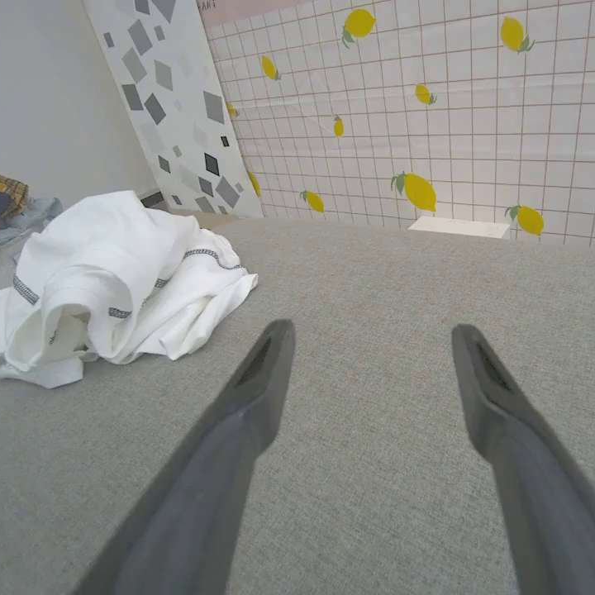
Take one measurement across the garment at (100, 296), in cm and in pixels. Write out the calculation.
Actual size ≈ 13.3 cm
Edge pixels: (78, 202), (116, 363)
Size in the image = √((116 - 78)² + (363 - 202)²) = 165 px
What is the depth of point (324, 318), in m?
0.314
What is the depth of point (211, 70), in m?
1.114
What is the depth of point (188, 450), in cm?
6.7
